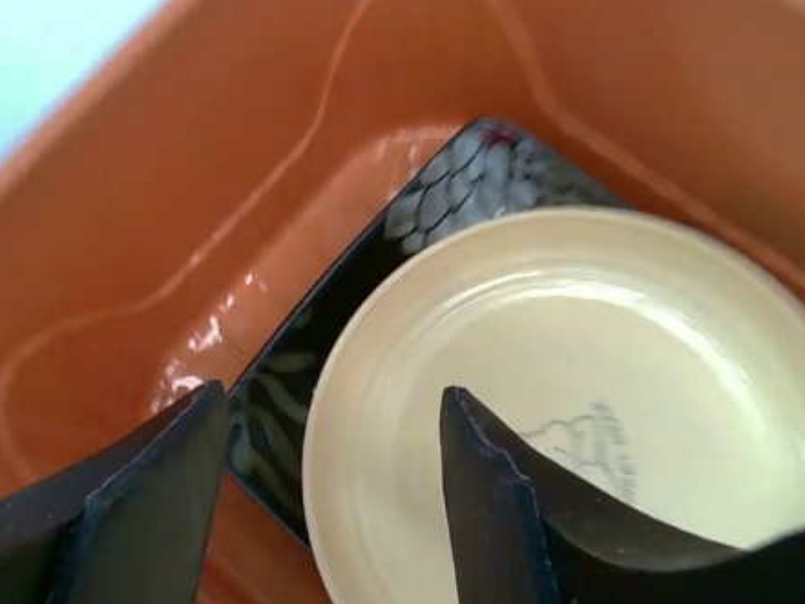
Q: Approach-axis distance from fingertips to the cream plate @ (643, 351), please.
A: 8.2 cm.
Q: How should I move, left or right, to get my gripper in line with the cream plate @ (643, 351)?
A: Right.
